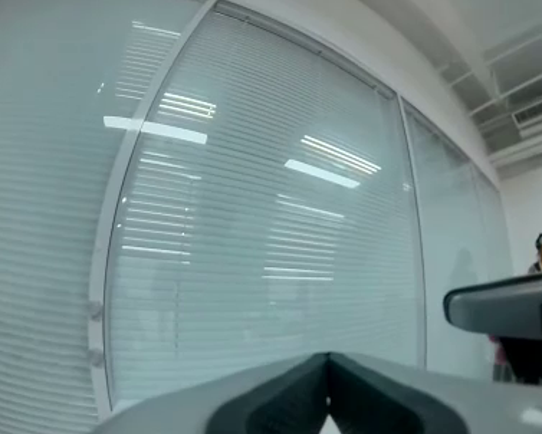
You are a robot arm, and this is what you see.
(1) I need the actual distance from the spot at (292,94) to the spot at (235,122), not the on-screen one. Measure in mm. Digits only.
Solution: 332
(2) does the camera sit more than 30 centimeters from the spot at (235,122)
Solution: Yes
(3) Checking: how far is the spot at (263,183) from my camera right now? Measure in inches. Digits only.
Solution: 28.6
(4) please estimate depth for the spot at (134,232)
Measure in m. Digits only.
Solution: 0.543
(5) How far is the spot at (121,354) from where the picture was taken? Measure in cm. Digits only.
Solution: 43.9
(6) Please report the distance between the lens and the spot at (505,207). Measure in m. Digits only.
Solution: 2.013
